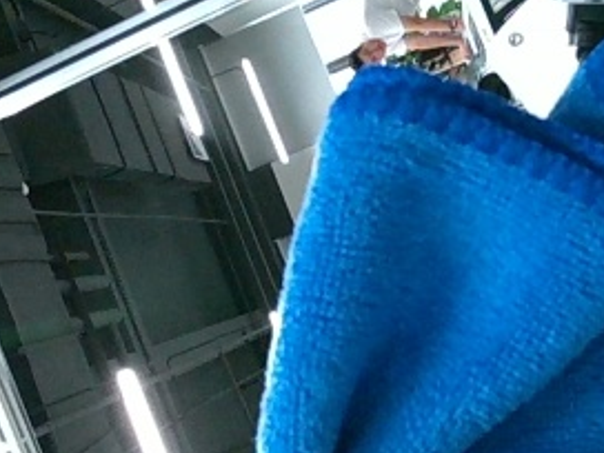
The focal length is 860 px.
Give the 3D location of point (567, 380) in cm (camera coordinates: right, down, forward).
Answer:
(4.9, 2.9, 15.5)

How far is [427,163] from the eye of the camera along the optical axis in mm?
145

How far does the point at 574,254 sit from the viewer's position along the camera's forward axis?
0.463ft

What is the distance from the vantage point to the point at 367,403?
5.86 inches

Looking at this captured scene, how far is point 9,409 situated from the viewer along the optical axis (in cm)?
141.5

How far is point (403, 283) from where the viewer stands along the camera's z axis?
0.481 feet

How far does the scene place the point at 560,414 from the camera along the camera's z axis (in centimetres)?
15.5

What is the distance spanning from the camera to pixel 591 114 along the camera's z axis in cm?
15.5

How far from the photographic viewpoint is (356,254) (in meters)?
0.145

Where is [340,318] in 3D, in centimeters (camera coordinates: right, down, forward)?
(0.7, 1.6, 14.4)

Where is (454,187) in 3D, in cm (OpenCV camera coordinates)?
(2.6, -0.7, 14.5)

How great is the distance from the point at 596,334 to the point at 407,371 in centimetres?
3.3

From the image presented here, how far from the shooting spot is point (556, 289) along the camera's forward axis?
142 mm
